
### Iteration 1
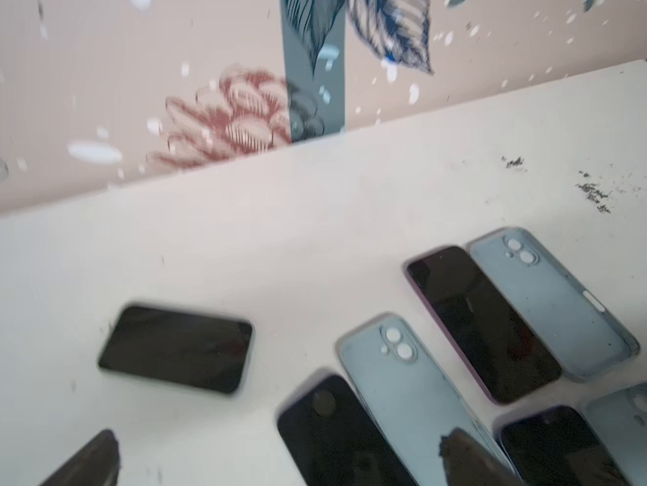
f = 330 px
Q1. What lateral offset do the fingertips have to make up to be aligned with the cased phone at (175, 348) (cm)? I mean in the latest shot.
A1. Left 10.3 cm


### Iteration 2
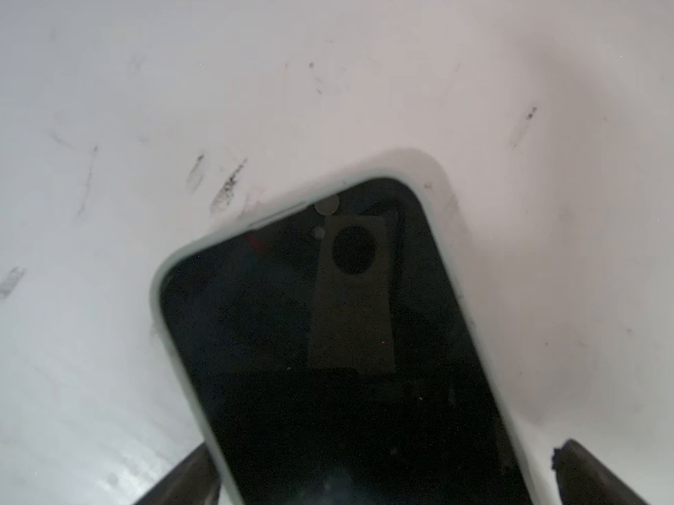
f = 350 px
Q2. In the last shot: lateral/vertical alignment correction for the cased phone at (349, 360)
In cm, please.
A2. Left 1.0 cm, up 2.4 cm

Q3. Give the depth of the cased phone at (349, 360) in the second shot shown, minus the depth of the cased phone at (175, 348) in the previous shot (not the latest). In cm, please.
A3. -23.3 cm

